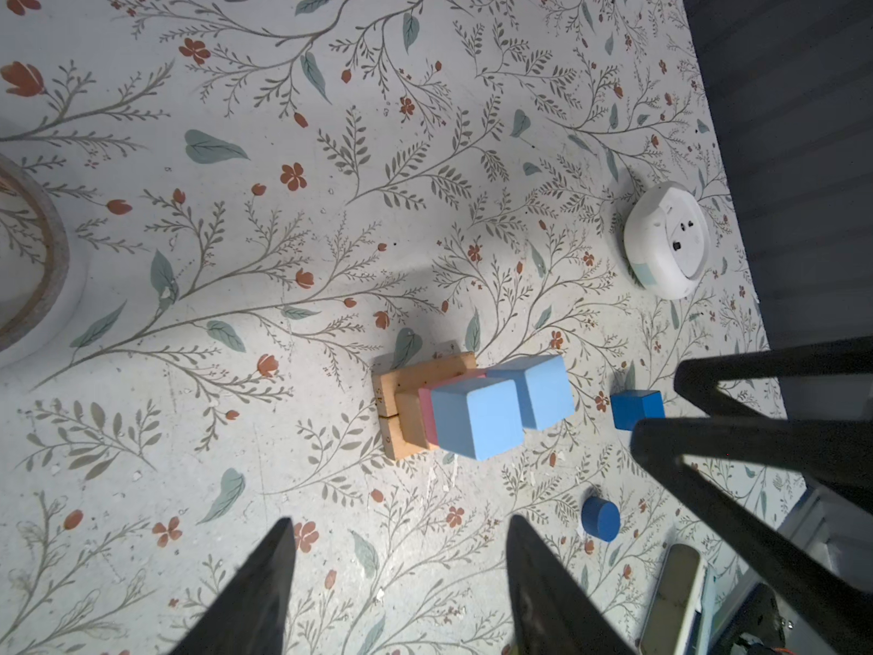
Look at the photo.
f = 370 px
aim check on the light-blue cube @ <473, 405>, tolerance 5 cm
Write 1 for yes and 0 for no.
1
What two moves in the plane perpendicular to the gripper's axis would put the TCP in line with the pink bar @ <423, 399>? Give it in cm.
right by 1.5, down by 3.3
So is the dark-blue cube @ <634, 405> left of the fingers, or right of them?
right
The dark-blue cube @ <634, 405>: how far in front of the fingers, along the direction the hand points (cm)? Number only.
20.0
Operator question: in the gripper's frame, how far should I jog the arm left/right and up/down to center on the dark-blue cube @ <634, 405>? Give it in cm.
right by 21.2, down by 11.7
